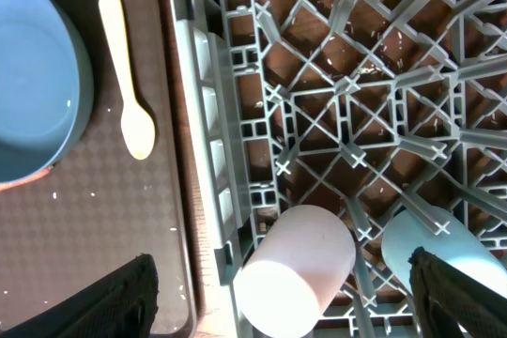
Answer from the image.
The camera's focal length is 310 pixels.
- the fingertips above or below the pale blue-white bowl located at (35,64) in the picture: below
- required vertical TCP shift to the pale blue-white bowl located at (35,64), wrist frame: up 1.5in
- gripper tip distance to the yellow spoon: 10.5in
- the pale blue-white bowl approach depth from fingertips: 9.9in
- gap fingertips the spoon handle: 11.9in
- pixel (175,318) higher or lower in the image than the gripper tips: lower
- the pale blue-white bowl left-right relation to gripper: left
